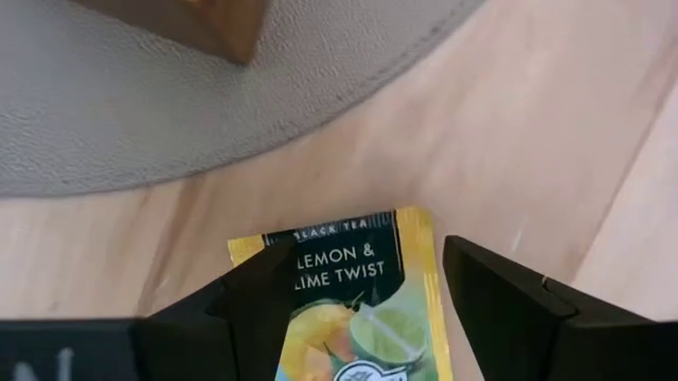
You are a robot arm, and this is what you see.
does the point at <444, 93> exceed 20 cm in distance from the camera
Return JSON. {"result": false}
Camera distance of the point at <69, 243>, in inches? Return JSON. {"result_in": 4.2}
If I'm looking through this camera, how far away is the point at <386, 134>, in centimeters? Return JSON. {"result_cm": 11.0}
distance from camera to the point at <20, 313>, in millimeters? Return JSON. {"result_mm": 108}
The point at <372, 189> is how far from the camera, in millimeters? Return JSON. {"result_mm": 112}
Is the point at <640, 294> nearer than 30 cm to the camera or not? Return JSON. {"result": true}
